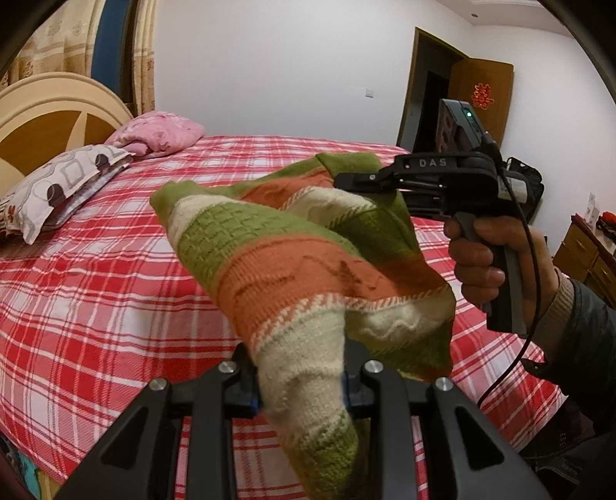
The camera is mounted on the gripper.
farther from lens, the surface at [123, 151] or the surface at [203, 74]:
the surface at [203, 74]
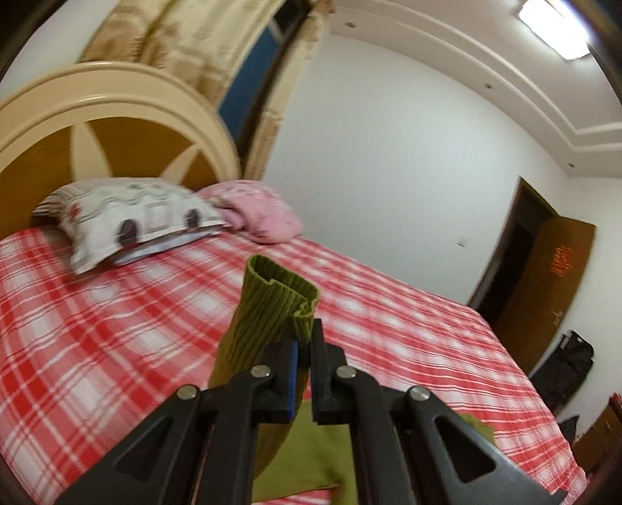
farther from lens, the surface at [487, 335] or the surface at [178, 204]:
the surface at [487, 335]
